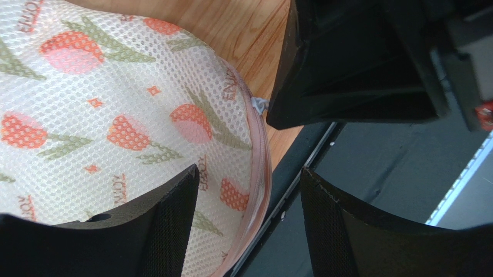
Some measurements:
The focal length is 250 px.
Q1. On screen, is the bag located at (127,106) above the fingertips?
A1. yes

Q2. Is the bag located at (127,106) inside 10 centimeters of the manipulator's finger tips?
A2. yes

